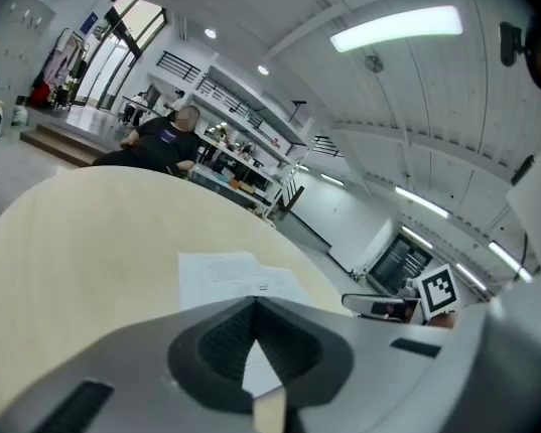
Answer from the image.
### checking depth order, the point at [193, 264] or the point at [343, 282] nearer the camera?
point at [193, 264]

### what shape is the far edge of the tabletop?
curved, rounded

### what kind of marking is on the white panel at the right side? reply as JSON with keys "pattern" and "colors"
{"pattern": "blocky square fiducial-style marker", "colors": ["black", "white"]}

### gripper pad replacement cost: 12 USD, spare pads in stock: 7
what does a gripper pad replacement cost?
12 USD

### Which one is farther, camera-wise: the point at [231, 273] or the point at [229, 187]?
point at [229, 187]

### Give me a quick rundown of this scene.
A wrist or gripper camera looks across a pale table with some white papers on it, inside a bright workshop-like room that appears tilted. A person in dark clothes sits on the far side of the table, with cluttered shelves or benches behind them. Long lights run along the white ceiling, and the gripper fills the bottom of the view.

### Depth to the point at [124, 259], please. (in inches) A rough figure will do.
7

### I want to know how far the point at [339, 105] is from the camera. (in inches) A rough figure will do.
91

